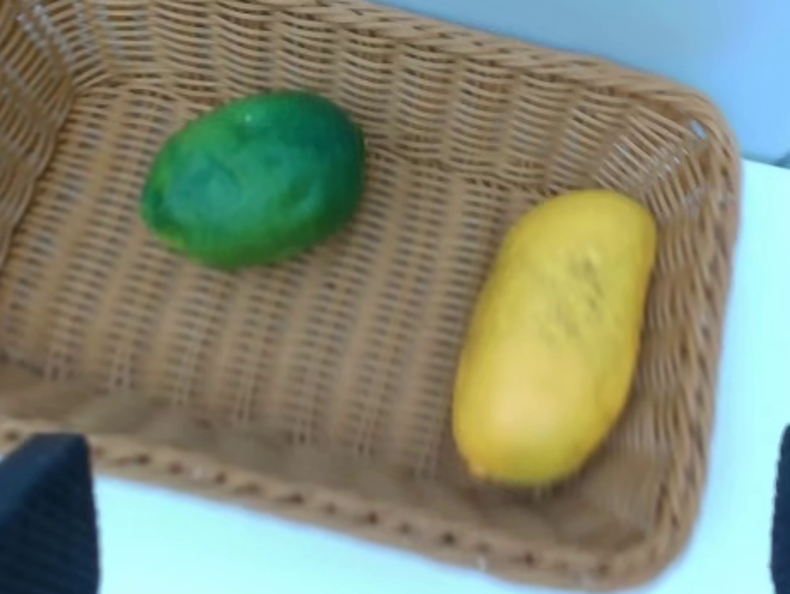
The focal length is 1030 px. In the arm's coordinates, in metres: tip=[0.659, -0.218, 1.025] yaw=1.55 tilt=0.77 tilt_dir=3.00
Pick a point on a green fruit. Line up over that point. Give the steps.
Green fruit: at (260, 178)
Spot straight below the gripper: (333, 578)
Offset right in the picture ≈ -0.032 m
Offset up in the picture ≈ 0.133 m
Picture right, in the arm's axes = (cos(yaw), sin(yaw)) = (cos(1.55), sin(1.55)) = (0.021, 1.000)
Picture up, in the arm's axes = (-sin(yaw), cos(yaw)) = (-1.000, 0.021)
Move = offset right × picture right + offset up × picture up = -0.032 × (0.021, 1.000) + 0.133 × (-1.000, 0.021) = (-0.134, -0.029) m
Goal = tip + move = (0.659, -0.218) + (-0.134, -0.029) = (0.525, -0.247) m
Length of the move = √((-0.134)² + (-0.029)²) = 0.137 m
Already lined up (within 0.02 m)? 0.137 ≥ 0.02, so no
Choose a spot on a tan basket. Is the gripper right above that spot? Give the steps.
Tan basket: at (282, 391)
Spot straight below the gripper: (333, 578)
Offset right in the picture ≈ -0.021 m
Offset up in the picture ≈ 0.069 m
Picture right, in the arm's axes = (cos(yaw), sin(yaw)) = (cos(1.55), sin(1.55)) = (0.021, 1.000)
Picture up, in the arm's axes = (-sin(yaw), cos(yaw)) = (-1.000, 0.021)
Move = offset right × picture right + offset up × picture up = -0.021 × (0.021, 1.000) + 0.069 × (-1.000, 0.021) = (-0.069, -0.020) m
Goal = tip + move = (0.659, -0.218) + (-0.069, -0.020) = (0.590, -0.238) m
Length of the move = √((-0.069)² + (-0.020)²) = 0.072 m
Lined up (within 0.02 m)? 0.072 ≥ 0.02, so no
